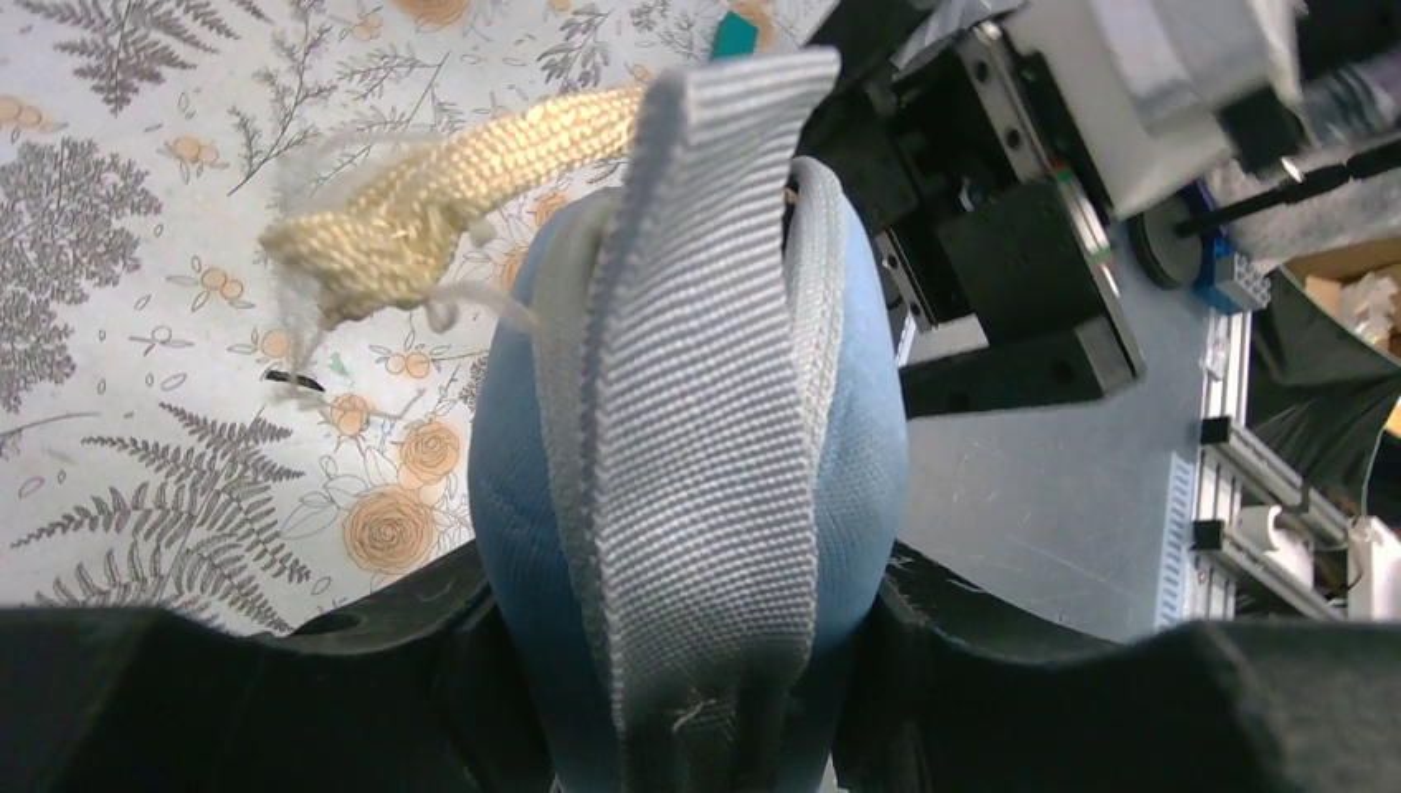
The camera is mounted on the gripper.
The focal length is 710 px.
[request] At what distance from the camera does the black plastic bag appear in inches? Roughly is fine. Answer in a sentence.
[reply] I'd say 50 in.
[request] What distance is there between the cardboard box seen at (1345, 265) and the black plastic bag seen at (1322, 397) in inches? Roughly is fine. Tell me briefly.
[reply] Straight line: 74 in.
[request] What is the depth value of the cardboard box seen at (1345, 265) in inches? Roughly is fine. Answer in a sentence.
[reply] The camera is 102 in from the cardboard box seen at (1345, 265).
